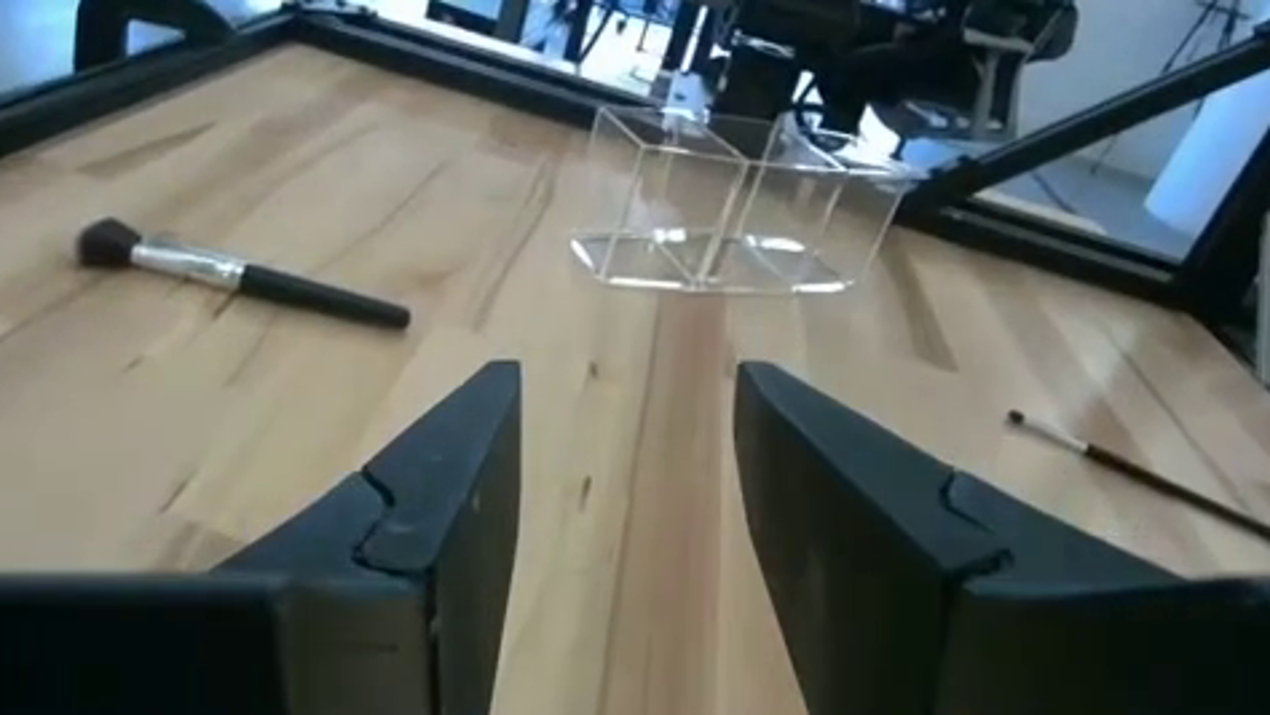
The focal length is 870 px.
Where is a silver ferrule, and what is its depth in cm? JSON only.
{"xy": [170, 258], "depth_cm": 36.8}
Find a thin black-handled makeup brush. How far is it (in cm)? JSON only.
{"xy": [116, 247], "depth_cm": 36.1}
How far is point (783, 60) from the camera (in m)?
0.59
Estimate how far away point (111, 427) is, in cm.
28.5
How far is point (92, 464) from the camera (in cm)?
27.0
